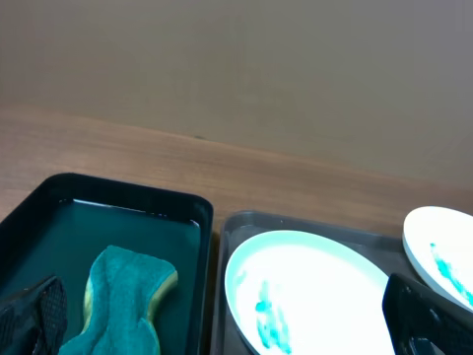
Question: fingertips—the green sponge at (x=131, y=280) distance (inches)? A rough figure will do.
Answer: From the fingertips, the distance to the green sponge at (x=131, y=280) comes to 8 in.

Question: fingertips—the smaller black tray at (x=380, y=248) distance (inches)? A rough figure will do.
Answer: From the fingertips, the distance to the smaller black tray at (x=380, y=248) comes to 16 in.

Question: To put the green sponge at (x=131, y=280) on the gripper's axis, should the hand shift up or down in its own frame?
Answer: In gripper coordinates, the vertical direction toward the green sponge at (x=131, y=280) is down.

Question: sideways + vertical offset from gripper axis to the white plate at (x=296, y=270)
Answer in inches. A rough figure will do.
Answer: The in-plane displacement from the gripper axis to the white plate at (x=296, y=270) amounts to 3 in right and 7 in down.

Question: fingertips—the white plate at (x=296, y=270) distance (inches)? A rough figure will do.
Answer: From the fingertips, the distance to the white plate at (x=296, y=270) comes to 11 in.

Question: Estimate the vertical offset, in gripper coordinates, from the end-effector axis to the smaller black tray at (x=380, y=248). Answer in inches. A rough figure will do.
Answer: For the arm to point straight at the smaller black tray at (x=380, y=248), its up/down shift in the gripper's frame is 8 in down.

